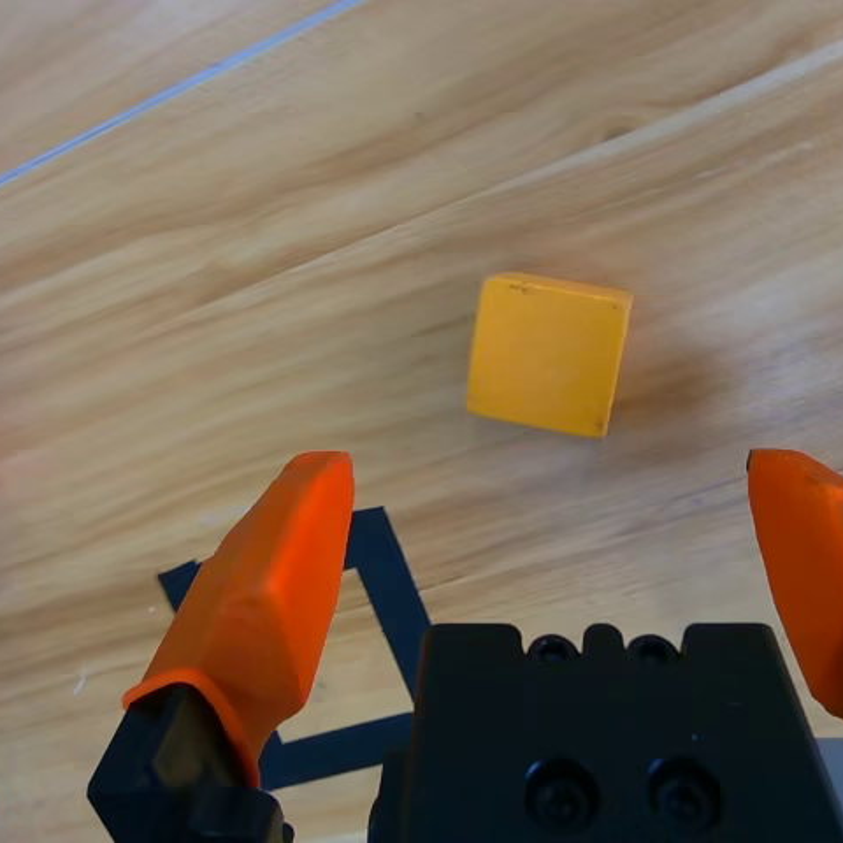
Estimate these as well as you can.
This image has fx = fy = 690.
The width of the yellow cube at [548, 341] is 4.0 centimeters.
